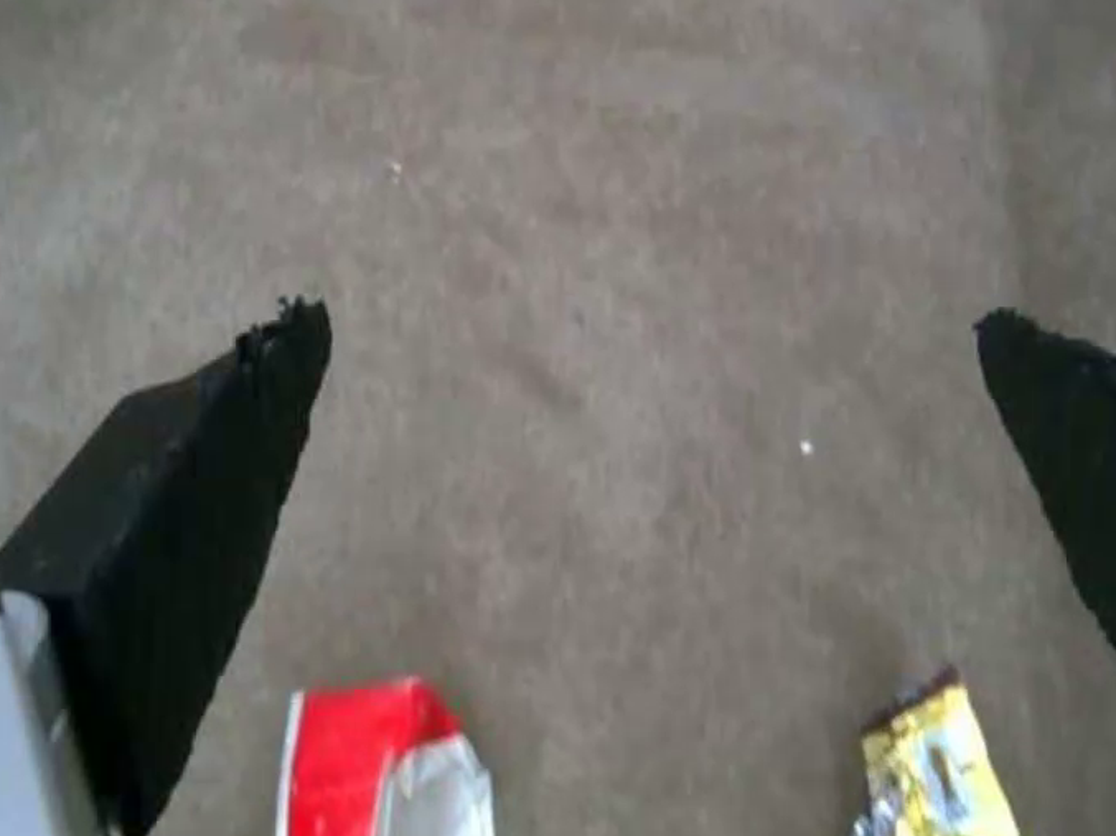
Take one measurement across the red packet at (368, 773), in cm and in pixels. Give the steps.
Real size ≈ 9.3 cm
Edge pixels: (279, 783), (481, 761)
Apparent size = √((481 - 279)² + (783 - 761)²) = 203 px
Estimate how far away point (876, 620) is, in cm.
41.5
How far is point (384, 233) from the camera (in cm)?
54.9
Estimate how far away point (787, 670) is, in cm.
40.5
